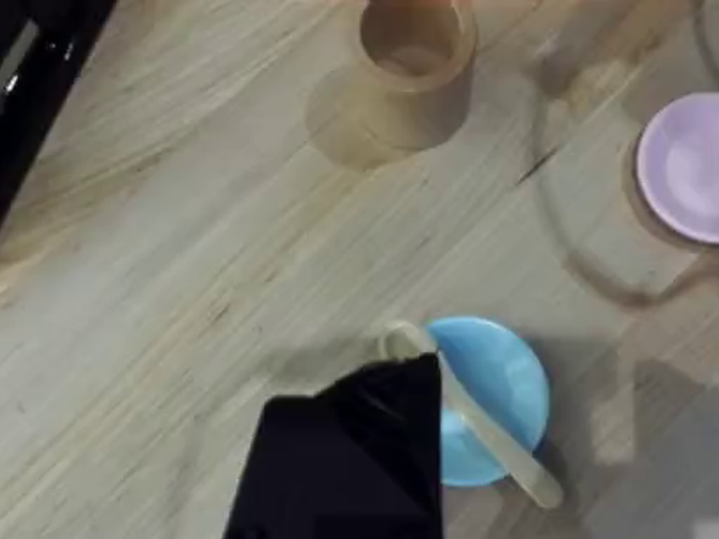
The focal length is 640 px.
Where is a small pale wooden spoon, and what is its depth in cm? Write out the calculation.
Pixel: (406, 342)
Edge pixels: (388, 329), (563, 495)
Apparent size = √((563 − 388)² + (495 − 329)²) = 241 px
Physical size ≈ 10.9 cm
Distance from the camera = focal length × physical size / apparent size = 640 × 10.9 / 241 = 28.9 cm
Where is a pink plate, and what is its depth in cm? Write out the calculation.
Pixel: (716, 159)
Edge pixels: (716, 94), (716, 243)
Apparent size = 243 − 94 = 149 px
Physical size ≈ 7.9 cm
Distance from the camera = focal length × physical size / apparent size = 640 × 7.9 / 149 = 33.9 cm
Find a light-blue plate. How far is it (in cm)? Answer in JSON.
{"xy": [492, 360], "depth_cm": 30.6}
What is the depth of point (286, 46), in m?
0.34
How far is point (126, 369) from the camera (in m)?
0.31
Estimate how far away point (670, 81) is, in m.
0.34
